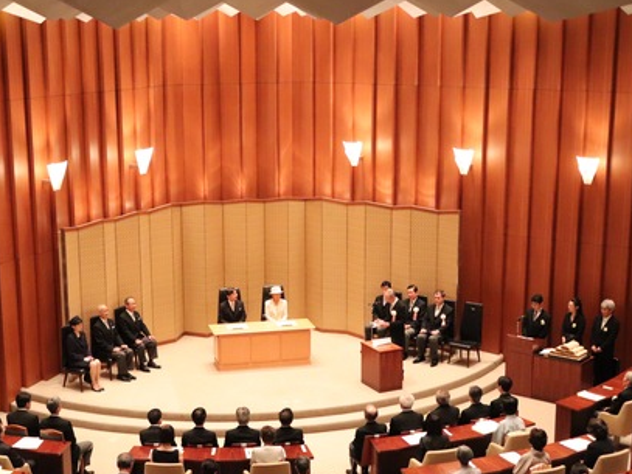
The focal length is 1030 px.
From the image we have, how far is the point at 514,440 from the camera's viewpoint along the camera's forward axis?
1185 cm

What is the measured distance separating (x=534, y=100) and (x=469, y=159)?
4.50 feet

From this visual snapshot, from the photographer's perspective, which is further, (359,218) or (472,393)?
(359,218)

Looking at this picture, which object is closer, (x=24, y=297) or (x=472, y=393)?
(x=472, y=393)

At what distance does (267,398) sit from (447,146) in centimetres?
526

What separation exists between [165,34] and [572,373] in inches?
335

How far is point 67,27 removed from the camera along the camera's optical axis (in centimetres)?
1551

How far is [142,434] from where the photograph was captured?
1233 centimetres

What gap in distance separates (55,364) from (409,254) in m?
6.09

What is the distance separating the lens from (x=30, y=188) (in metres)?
15.2

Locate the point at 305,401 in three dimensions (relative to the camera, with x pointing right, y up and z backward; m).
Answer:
(-0.16, -2.38, -14.83)

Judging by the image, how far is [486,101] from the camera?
16.7 m

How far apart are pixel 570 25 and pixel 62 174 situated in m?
7.99

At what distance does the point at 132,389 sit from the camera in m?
15.4

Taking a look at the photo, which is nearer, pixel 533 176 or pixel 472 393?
pixel 472 393

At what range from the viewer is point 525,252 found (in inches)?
659

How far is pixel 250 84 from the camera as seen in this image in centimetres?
1788

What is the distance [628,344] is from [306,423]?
5243 millimetres

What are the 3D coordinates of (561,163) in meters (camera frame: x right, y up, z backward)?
(3.81, 1.13, -16.21)

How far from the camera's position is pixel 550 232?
1645 centimetres

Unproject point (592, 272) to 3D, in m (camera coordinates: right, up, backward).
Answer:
(4.28, -0.56, -16.17)
